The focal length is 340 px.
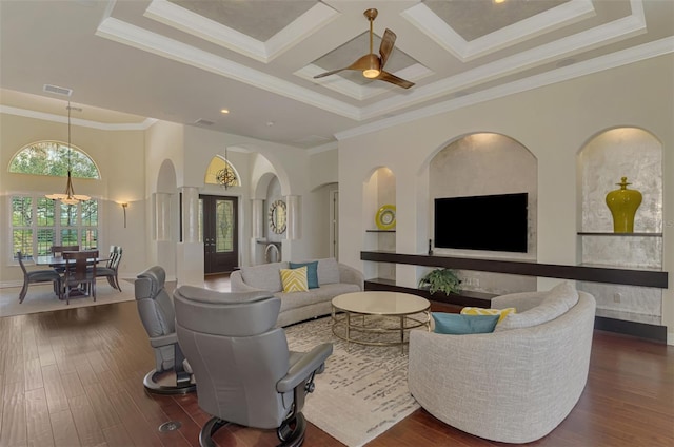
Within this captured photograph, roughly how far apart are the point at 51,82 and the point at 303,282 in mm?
4426

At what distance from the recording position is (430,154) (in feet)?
19.8

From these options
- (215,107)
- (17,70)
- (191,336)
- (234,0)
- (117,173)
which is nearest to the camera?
(191,336)

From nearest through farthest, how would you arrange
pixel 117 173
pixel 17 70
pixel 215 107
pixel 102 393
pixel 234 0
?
pixel 102 393 → pixel 234 0 → pixel 17 70 → pixel 215 107 → pixel 117 173

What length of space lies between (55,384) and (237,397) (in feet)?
7.55

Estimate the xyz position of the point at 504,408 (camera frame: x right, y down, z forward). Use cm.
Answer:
(106, 117, 214)

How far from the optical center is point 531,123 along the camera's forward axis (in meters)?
4.84

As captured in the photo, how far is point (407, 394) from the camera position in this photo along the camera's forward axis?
2.83 m

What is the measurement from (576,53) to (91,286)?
8985 millimetres

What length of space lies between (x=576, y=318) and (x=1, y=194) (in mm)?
11206

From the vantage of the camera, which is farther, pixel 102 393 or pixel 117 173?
pixel 117 173

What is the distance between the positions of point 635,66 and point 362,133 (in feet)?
14.1

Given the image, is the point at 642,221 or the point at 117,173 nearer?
the point at 642,221

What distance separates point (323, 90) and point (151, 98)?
2708mm

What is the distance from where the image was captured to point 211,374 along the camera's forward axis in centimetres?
199

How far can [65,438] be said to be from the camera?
2293 mm

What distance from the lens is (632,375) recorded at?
10.4ft

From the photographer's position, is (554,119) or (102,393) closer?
(102,393)

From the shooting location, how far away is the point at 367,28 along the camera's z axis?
146 inches

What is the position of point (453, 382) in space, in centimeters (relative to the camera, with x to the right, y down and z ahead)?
(78, 106, 227)

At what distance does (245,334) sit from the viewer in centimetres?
181

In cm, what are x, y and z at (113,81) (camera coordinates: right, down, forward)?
(-306, -194, 462)

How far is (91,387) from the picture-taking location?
119 inches
